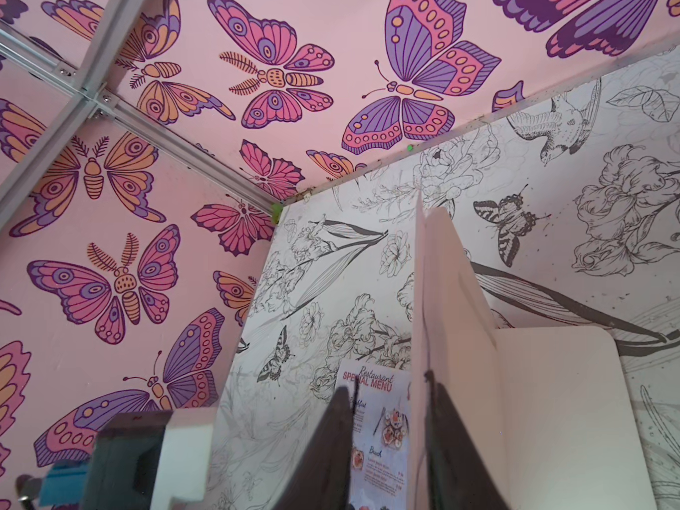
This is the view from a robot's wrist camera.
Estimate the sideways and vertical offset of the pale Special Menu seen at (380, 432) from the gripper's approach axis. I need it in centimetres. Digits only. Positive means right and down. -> -0.9, 27.8
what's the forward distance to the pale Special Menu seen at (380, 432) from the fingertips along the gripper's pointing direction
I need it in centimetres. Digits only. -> 16.8
